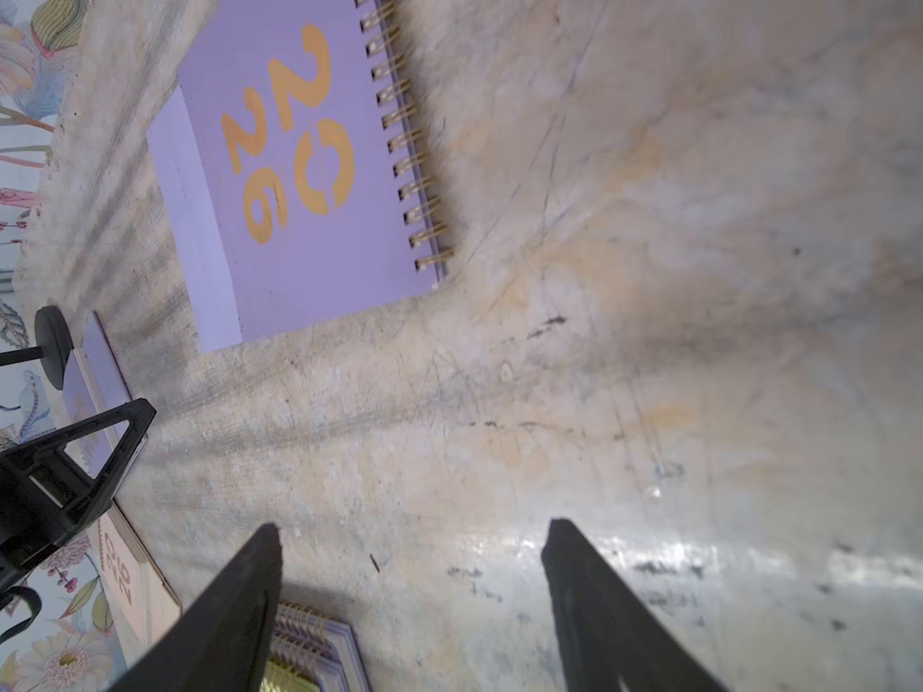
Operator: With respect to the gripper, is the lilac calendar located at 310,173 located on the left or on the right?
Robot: left
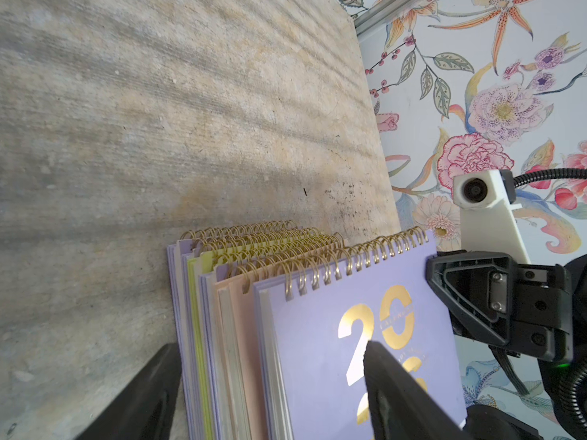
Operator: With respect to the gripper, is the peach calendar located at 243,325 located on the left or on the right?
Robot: left
